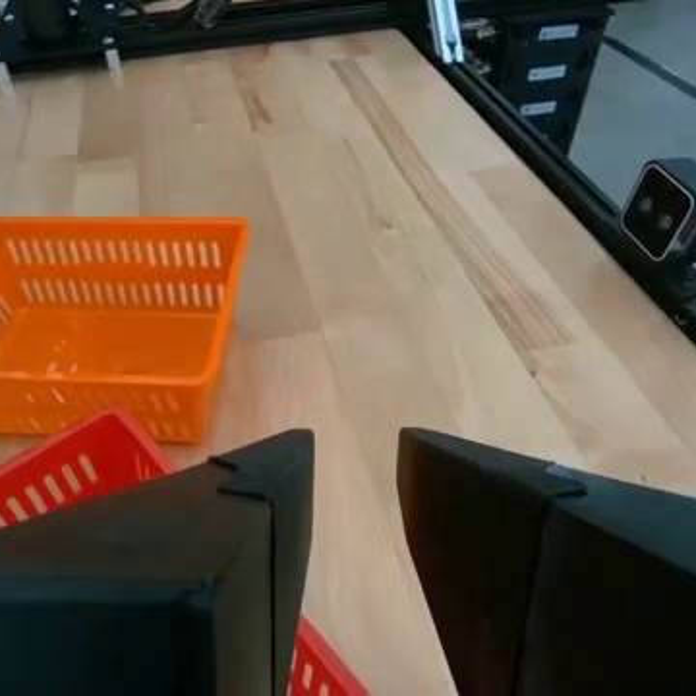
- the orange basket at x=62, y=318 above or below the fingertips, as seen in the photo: above
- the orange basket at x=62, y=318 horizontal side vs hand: left
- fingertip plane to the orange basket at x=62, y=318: 25.3 centimeters
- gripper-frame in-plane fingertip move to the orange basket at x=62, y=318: 14.9 centimeters to the left, then 4.9 centimeters down
